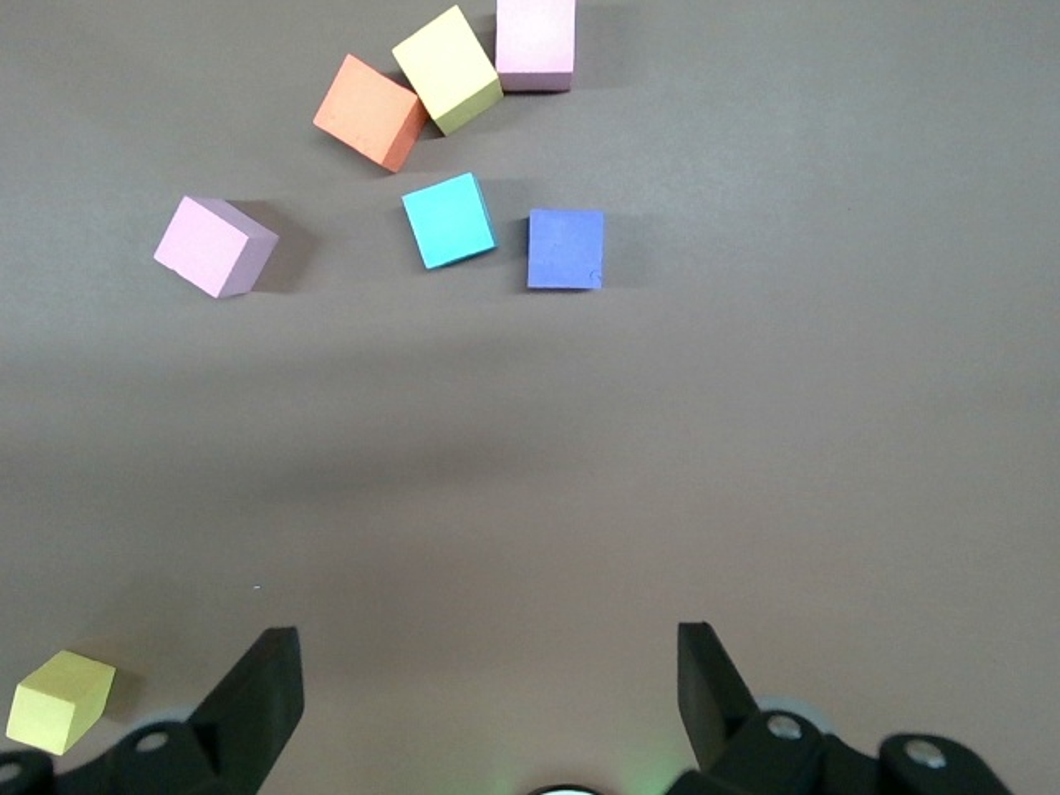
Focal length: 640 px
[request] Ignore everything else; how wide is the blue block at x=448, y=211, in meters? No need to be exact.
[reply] 0.06 m, roughly.
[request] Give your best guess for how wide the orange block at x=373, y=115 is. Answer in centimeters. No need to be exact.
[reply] I'd say 7 cm.
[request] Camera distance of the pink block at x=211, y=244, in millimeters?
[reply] The depth is 516 mm.
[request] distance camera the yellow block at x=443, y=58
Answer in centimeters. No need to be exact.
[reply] That's 48 cm.
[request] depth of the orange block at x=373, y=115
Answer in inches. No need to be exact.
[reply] Roughly 19 in from the viewpoint.
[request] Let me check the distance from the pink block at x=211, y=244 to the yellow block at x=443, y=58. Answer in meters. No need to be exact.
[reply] Roughly 0.24 m.
